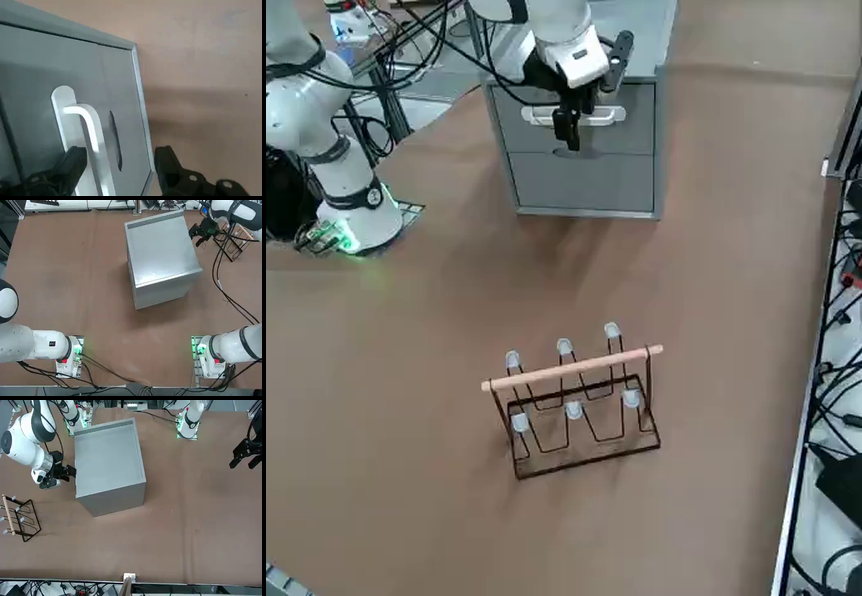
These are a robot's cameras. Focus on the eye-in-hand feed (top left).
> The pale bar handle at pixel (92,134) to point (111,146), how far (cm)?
I get 10cm.
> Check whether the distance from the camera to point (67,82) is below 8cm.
No
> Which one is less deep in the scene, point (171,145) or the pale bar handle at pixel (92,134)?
Going with the pale bar handle at pixel (92,134).
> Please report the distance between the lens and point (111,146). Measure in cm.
Point (111,146) sits about 24cm away.
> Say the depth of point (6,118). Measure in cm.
Point (6,118) sits about 11cm away.
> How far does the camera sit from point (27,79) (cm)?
13cm, roughly.
